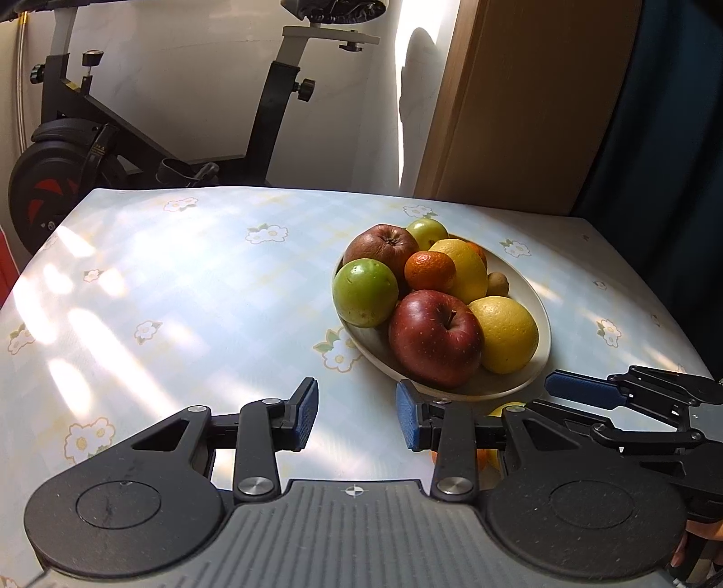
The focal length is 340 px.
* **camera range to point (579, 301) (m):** 0.344
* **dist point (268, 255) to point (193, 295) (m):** 0.085
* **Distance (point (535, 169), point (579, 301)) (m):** 0.261
